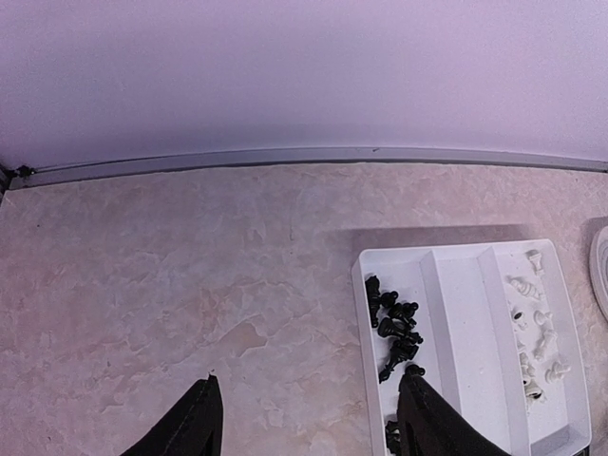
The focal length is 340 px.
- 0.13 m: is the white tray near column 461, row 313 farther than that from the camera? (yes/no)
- yes
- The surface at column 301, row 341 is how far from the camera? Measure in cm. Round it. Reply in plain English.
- The surface at column 301, row 341 sits 30 cm from the camera.
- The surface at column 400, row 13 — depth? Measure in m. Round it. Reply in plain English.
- From the viewpoint of this photo, the surface at column 400, row 13 is 0.26 m away.
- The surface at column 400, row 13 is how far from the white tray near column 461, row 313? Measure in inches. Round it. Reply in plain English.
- A string stretched from the white tray near column 461, row 313 to the surface at column 400, row 13 would measure 12 in.
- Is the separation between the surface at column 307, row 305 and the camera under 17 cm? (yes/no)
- no
